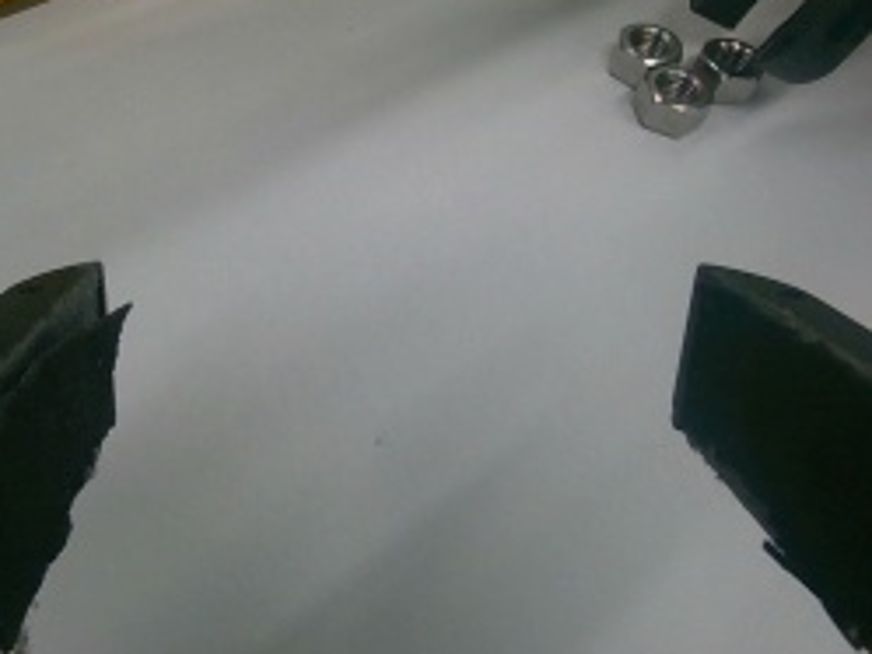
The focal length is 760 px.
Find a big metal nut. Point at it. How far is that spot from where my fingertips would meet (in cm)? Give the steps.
Where the fingertips would meet: at (394, 309), depth ≈ 11.4 cm
Big metal nut: at (730, 71), depth ≈ 25.7 cm
Ahead = object depth - fingertip depth = 25.7 - 11.4 = 14.3 cm
Right of the fingertips ≈ 12.7 cm
Down from the fingertips ≈ -7.1 cm
Total distance = √(ahead² + right² + down²) = √(14.3² + 12.7² + (-7.1)²) = 20.4 cm
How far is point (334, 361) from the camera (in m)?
0.198
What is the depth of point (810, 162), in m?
0.246
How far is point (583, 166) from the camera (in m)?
0.242
